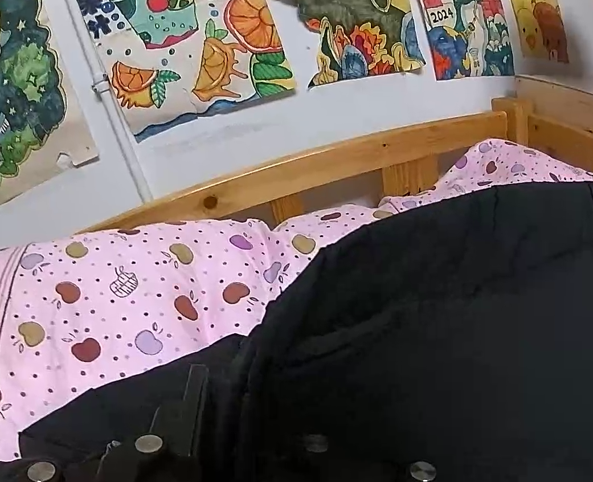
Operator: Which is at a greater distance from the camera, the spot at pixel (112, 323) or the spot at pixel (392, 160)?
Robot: the spot at pixel (392, 160)
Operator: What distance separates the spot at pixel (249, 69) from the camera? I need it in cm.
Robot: 47.8 cm
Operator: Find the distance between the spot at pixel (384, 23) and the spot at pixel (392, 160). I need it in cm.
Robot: 24.5 cm
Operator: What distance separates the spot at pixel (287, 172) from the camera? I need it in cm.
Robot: 49.9 cm
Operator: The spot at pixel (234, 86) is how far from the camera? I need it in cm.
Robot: 48.3 cm
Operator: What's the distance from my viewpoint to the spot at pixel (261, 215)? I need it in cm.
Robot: 52.3 cm
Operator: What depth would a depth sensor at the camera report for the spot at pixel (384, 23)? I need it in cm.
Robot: 50.3 cm
